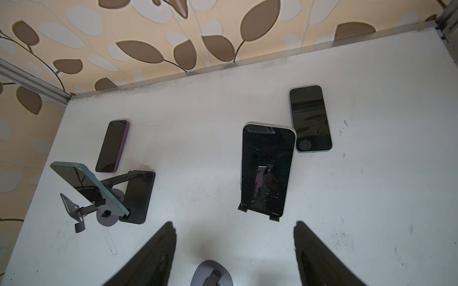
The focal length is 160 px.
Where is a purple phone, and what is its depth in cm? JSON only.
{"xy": [113, 145], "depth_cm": 46.8}
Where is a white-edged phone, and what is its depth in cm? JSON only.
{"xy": [268, 171], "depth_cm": 23.8}
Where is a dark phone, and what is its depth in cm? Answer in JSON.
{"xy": [310, 119], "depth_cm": 36.1}
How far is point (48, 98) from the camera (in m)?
0.568
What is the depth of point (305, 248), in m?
0.079
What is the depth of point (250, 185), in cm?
25.6
